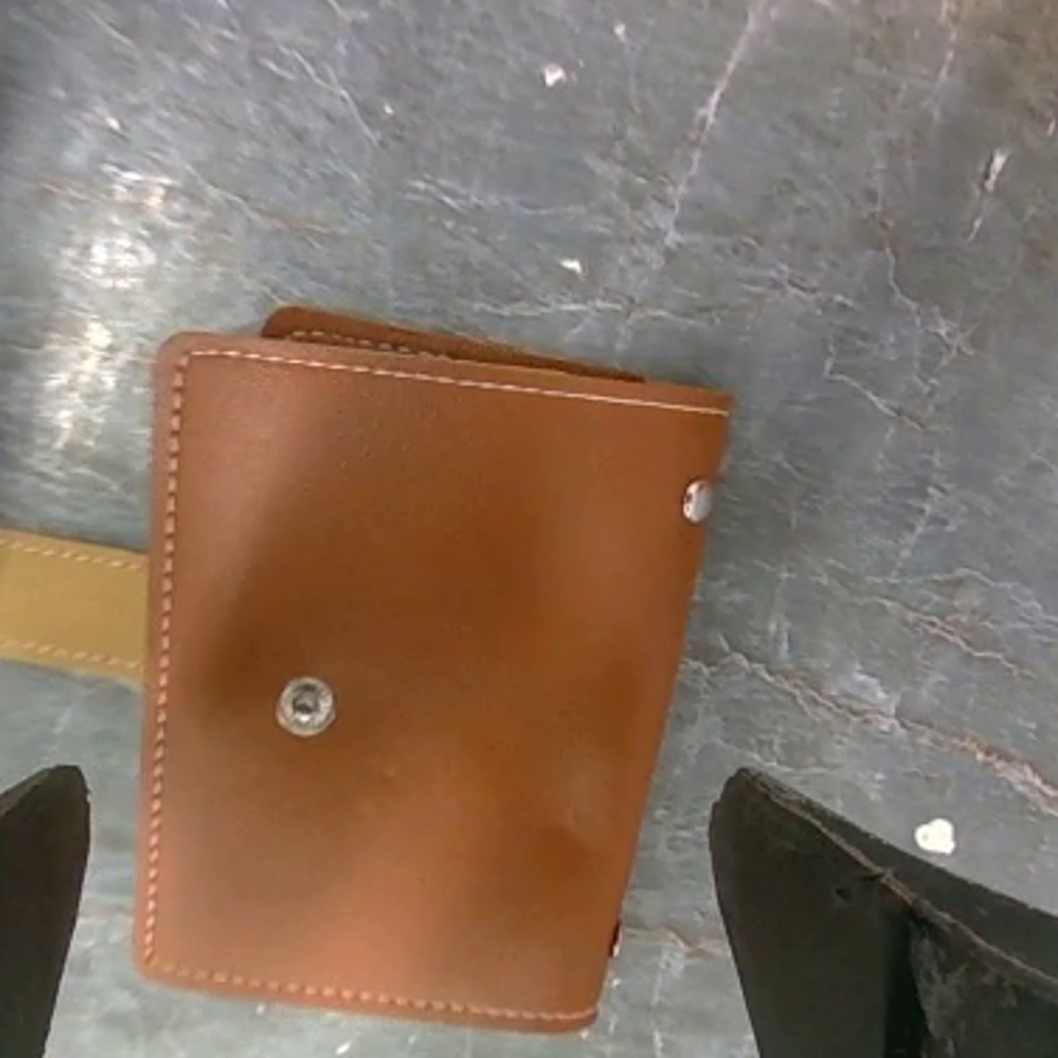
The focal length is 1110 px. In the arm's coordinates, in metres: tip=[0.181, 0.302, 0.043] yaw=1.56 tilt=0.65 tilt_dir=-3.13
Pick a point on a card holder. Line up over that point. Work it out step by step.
Card holder: pixel (417, 735)
Spot straight below the gripper: (397, 760)
Offset right in the image ≈ 0.003 m
Offset up in the image ≈ 0.004 m
Image right, in the arm's axes = (cos(yaw), sin(yaw)) = (cos(1.56), sin(1.56)) = (0.011, 1.000)
Image up, in the arm's axes = (-sin(yaw), cos(yaw)) = (-1.000, 0.011)
Move = offset right * image right + offset up * image up = 0.003 * (0.011, 1.000) + 0.004 * (-1.000, 0.011) = (-0.004, 0.003) m
Target = tip + move = (0.181, 0.302) + (-0.004, 0.003) = (0.177, 0.305) m
Distance to move = sqrt((-0.004)^2 + 0.003^2) = 0.005 m
Already lined up (within 0.02 m)? 0.005 < 0.02, so yes
